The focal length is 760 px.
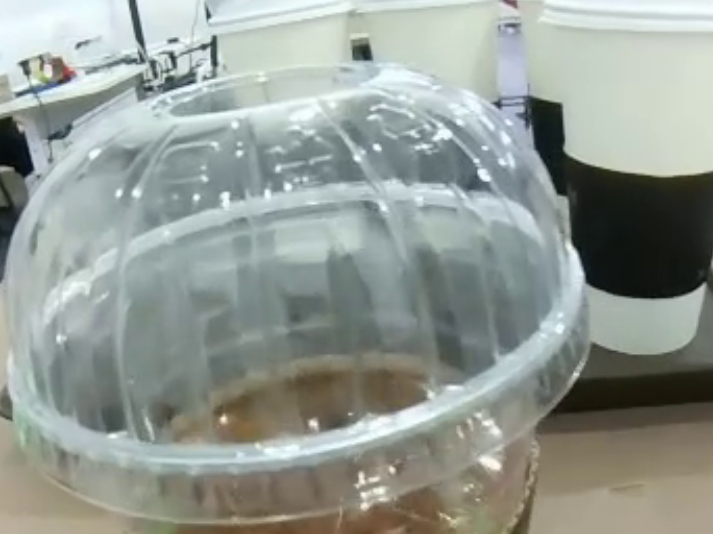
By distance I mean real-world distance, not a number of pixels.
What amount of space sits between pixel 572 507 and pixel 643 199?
13.2cm

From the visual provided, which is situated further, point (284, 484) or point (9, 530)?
point (9, 530)

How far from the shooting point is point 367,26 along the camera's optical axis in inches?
17.27

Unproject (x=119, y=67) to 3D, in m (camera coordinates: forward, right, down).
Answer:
(2.258, -0.736, -0.643)

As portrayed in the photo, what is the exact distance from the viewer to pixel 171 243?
90 mm

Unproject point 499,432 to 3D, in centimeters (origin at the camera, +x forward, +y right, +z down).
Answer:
(8.6, 1.7, 1.9)

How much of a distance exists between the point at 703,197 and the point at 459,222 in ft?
0.83

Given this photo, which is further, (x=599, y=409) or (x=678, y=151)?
(x=599, y=409)

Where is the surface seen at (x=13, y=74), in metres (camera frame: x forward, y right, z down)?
(1.986, -0.977, -0.581)

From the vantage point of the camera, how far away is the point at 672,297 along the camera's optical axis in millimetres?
326

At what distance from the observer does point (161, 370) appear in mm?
89

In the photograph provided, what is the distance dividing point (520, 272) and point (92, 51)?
2.37 metres

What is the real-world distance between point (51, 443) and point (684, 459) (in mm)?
261

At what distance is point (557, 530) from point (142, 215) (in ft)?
0.71

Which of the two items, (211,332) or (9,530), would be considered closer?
(211,332)

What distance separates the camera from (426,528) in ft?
0.32

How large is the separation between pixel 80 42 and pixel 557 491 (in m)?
2.23

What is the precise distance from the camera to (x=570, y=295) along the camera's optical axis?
0.10 meters

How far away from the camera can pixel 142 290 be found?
0.09 meters

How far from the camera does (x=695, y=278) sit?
32.6cm

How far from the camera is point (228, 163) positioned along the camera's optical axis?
9.1cm
